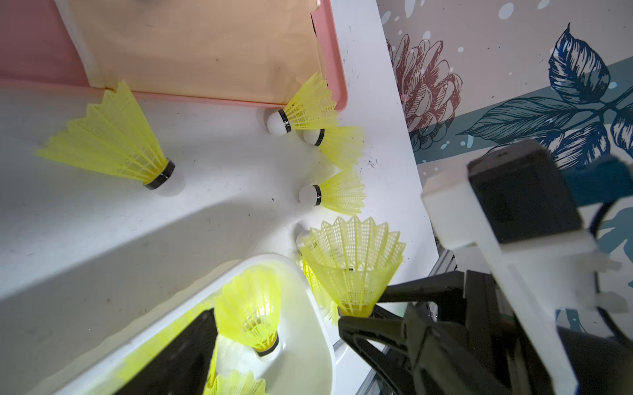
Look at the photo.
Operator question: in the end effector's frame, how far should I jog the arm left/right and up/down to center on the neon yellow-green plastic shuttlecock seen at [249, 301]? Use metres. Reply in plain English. To line the gripper up with the neon yellow-green plastic shuttlecock seen at [249, 301] in its own frame, it should move 0.056 metres left and 0.078 metres down.
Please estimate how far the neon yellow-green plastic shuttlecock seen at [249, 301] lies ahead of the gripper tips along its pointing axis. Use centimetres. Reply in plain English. Moving straight along its axis, the tool tip reaches the level of the neon yellow-green plastic shuttlecock seen at [249, 301] after 7.1 centimetres.
